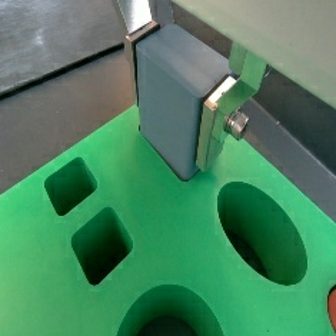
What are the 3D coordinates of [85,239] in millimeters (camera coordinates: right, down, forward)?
(-50, 32, 133)

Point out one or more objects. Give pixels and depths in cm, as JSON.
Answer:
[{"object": "green slab", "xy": [43, 290], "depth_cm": 10.9}]

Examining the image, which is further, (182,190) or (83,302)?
(182,190)

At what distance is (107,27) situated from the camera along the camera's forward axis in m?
0.30

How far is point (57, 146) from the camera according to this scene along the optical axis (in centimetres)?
22.2

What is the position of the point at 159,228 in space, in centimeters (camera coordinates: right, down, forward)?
(-0.5, 2.6, 12.8)

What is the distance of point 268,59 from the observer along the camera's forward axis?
0.07 m

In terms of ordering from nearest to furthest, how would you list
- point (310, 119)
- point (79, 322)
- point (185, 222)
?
point (79, 322) → point (185, 222) → point (310, 119)

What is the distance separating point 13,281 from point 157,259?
0.07m

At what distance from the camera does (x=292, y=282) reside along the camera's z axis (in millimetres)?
128

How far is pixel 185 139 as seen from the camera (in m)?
0.13

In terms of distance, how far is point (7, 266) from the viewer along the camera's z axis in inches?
4.51

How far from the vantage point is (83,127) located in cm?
23.6

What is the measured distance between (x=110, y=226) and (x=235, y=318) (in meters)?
0.08

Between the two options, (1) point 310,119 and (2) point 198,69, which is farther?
(1) point 310,119

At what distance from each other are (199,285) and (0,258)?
10.5cm

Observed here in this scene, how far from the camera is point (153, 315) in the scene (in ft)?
0.45
